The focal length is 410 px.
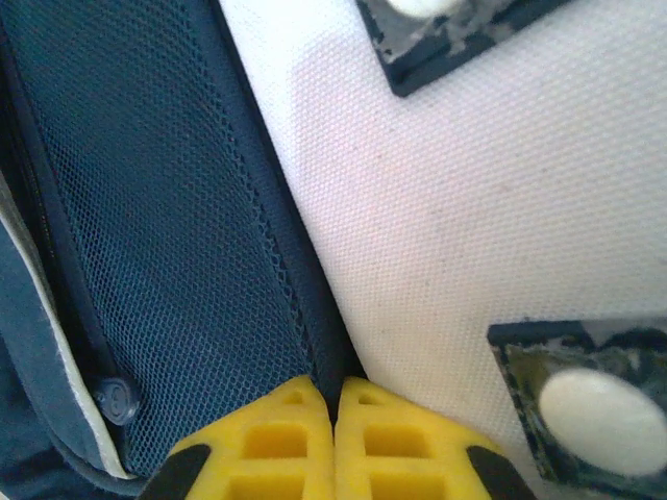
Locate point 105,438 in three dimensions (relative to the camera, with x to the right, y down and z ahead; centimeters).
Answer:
(-7.3, 6.0, 12.7)

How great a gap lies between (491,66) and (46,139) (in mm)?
127

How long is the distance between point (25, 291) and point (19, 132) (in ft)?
0.165

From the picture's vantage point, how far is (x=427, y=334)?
6.9 cm

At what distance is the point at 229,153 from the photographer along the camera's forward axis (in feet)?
0.270

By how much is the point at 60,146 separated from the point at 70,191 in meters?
0.013

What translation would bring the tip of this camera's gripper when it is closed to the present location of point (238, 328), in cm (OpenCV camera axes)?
(-2.4, -1.6, 0.3)

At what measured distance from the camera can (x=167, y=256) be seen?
103 millimetres

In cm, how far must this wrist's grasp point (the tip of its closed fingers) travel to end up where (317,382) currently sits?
1.5

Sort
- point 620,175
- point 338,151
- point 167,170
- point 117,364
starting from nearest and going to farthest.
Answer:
point 620,175 → point 338,151 → point 167,170 → point 117,364

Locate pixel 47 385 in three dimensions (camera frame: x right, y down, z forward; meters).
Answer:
(-0.099, 0.048, 0.137)

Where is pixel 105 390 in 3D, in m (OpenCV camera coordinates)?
(-0.072, 0.044, 0.125)

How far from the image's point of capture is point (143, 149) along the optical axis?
0.097 m

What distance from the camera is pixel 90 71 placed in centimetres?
10.0

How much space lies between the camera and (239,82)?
80mm

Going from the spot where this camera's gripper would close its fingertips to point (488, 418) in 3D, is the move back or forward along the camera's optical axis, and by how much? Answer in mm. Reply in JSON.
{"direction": "back", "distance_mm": 29}

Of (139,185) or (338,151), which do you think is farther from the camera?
(139,185)

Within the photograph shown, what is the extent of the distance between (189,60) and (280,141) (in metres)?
0.027

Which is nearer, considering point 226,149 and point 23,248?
point 226,149

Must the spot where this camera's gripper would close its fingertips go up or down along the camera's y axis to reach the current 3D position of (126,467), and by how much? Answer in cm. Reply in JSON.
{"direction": "down", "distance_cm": 3.4}

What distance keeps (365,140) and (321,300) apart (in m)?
0.035

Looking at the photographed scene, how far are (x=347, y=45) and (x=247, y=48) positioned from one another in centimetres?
2.0

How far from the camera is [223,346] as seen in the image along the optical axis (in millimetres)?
100

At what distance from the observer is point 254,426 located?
7.0 cm

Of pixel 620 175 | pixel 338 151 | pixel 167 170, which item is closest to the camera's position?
pixel 620 175

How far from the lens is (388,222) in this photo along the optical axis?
6.6 centimetres

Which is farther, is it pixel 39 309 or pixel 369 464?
pixel 39 309
